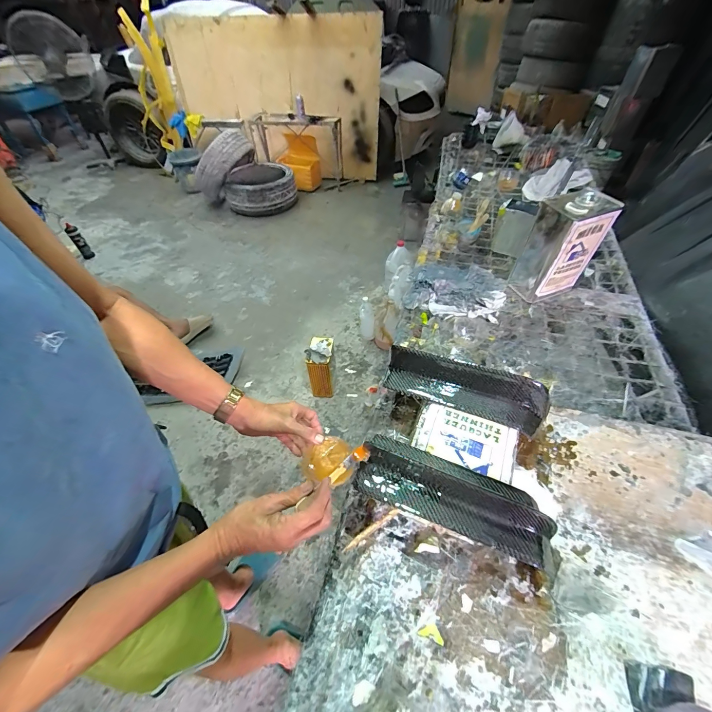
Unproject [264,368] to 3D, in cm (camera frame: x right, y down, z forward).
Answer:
(-47.3, 6.5, 169.9)

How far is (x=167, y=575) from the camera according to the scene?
0.33 m

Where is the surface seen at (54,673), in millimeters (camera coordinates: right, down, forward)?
(-248, 261, 271)

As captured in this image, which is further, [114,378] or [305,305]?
[305,305]

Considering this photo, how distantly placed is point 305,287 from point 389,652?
6.496 feet

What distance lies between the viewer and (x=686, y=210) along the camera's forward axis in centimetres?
149.8

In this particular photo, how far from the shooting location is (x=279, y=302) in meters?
2.07

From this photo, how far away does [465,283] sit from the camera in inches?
36.77

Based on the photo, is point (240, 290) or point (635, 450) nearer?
point (635, 450)

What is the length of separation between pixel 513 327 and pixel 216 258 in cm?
222.7

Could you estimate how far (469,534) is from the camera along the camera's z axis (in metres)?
0.43

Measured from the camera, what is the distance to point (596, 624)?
1.455 ft

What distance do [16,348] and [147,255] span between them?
260.6cm

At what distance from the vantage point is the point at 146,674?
517 mm

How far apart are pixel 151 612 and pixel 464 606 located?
1.294 feet

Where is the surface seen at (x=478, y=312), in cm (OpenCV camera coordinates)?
(31.9, -11.3, 85.8)

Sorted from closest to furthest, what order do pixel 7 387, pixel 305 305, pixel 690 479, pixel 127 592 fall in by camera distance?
1. pixel 7 387
2. pixel 127 592
3. pixel 690 479
4. pixel 305 305

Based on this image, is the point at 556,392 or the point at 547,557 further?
the point at 556,392

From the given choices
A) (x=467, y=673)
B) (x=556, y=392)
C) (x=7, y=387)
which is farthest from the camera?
(x=556, y=392)

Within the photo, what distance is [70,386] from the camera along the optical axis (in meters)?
0.29

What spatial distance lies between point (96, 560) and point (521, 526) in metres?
0.48

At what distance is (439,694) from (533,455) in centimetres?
38.6

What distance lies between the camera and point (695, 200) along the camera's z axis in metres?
1.47
